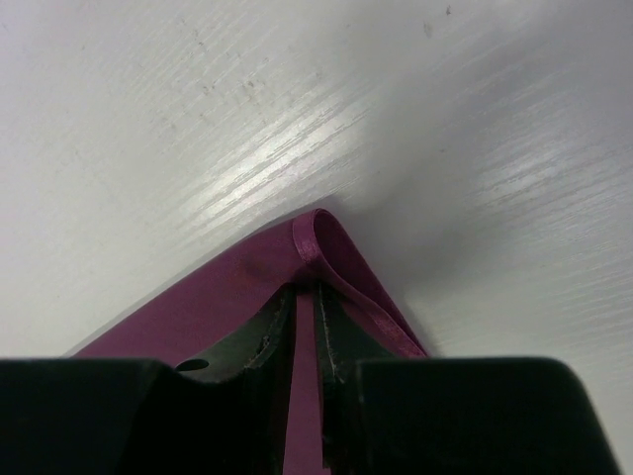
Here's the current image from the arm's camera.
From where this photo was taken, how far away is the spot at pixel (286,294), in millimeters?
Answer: About 130 millimeters from the camera.
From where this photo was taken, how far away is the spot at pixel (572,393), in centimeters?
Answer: The depth is 3.2 centimeters.
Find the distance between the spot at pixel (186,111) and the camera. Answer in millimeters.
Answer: Somewhere near 140 millimeters.
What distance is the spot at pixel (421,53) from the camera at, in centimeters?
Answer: It's about 11.4 centimeters away.
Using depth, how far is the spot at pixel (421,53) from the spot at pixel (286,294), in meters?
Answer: Roughly 0.085 meters in a straight line.
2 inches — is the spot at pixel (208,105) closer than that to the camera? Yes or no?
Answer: no
